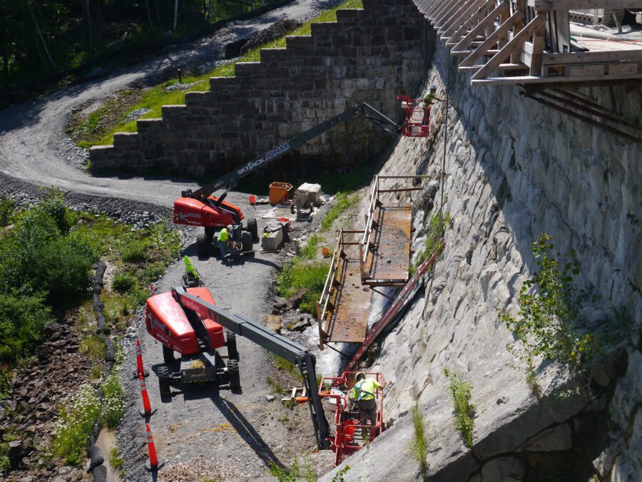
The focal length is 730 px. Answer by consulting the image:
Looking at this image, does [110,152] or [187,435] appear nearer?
[187,435]

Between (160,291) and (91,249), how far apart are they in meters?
4.02

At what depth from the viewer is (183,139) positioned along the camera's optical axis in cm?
2797

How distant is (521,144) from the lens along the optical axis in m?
10.5

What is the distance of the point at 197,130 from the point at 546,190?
20.4 meters

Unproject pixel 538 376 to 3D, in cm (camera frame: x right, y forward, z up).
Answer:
(225, 753, -140)

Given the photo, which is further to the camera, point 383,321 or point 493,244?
point 383,321

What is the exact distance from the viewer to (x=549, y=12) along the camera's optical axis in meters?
6.61

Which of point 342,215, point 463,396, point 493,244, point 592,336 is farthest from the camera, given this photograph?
point 342,215

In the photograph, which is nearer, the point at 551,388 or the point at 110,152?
the point at 551,388

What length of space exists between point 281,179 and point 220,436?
51.6 ft

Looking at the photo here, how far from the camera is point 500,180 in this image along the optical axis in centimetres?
1132

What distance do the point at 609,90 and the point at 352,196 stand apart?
17.6 meters

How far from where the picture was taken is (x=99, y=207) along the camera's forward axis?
25.7 metres

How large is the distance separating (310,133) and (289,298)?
18.3 feet

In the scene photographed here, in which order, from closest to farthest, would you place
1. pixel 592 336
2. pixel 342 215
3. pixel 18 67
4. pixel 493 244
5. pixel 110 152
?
pixel 592 336, pixel 493 244, pixel 342 215, pixel 110 152, pixel 18 67

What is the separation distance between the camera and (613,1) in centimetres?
600

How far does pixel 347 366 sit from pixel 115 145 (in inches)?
677

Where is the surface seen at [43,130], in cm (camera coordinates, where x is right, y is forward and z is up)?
(-1238, 3250, 494)

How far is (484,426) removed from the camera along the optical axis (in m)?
7.74

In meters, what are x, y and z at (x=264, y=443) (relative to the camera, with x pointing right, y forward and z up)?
(-1.00, 12.84, -3.57)

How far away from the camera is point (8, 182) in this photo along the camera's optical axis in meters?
28.1

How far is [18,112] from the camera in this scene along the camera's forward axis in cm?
3475
